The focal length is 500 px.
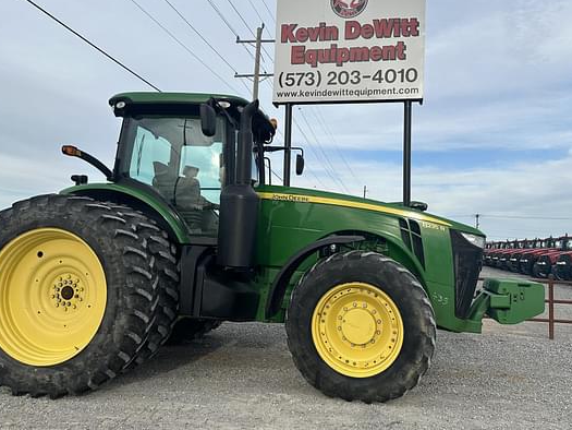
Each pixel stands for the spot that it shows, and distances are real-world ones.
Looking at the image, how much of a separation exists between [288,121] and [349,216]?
520 centimetres

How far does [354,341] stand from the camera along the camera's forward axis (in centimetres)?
379

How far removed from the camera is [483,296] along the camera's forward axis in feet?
15.0

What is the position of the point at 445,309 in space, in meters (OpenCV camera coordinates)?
(1.36, 0.80, 4.22)

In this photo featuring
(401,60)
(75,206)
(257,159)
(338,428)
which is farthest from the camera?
(401,60)

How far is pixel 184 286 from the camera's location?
424cm

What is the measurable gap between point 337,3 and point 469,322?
6751mm

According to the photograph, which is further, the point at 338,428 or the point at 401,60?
the point at 401,60

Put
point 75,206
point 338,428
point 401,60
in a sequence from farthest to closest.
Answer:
1. point 401,60
2. point 75,206
3. point 338,428

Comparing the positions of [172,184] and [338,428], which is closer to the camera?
[338,428]

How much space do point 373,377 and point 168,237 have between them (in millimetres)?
2011

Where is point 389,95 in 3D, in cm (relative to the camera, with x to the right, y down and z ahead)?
(183, -211, 870)

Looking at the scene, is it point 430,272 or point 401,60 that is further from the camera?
point 401,60

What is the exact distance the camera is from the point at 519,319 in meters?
4.47

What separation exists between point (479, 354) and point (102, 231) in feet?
14.4

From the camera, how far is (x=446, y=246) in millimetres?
4306

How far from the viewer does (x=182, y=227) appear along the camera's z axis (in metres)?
4.32

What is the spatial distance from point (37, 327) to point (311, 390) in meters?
2.25

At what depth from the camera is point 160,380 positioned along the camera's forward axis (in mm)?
4263

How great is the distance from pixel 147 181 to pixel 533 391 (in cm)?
387

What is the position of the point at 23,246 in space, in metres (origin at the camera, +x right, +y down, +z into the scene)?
(-2.11, 0.25, 4.06)

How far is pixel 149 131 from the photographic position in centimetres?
463

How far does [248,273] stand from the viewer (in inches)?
175
